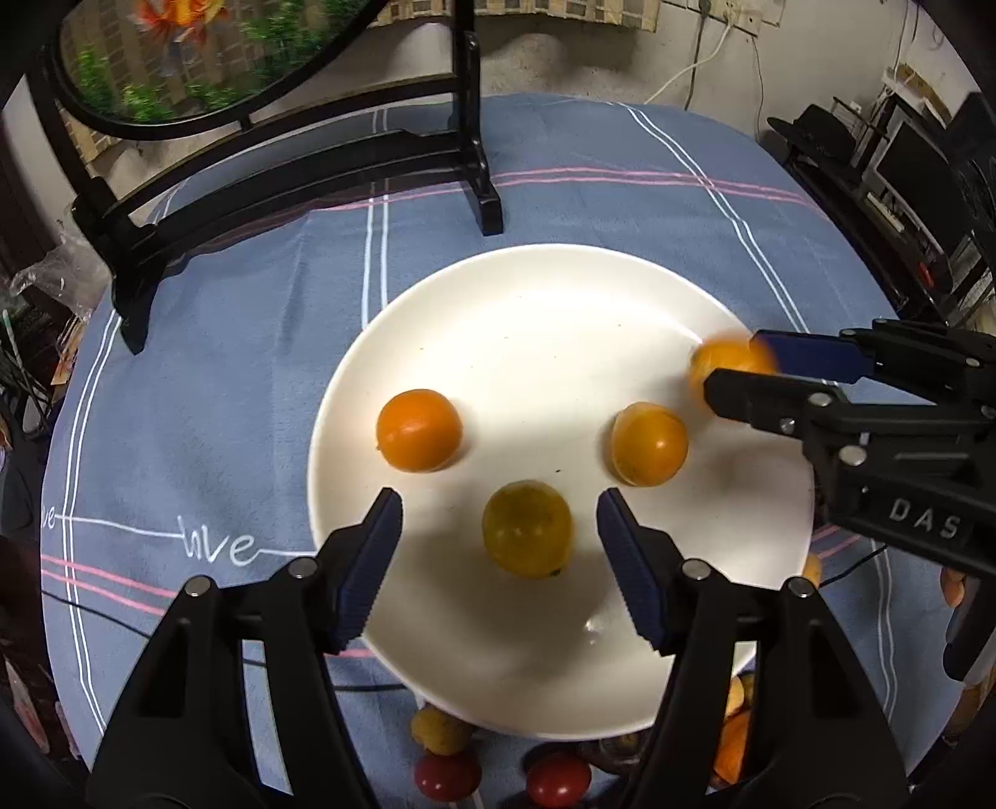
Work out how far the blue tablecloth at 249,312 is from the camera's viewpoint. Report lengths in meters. roughly 0.231 m
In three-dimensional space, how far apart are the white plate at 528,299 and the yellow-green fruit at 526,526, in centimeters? roughly 13.3 cm
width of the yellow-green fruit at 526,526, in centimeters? roughly 3.7 cm
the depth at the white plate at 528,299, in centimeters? roughly 21.9 cm
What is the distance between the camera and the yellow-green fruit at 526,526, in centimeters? roughly 13.9 cm
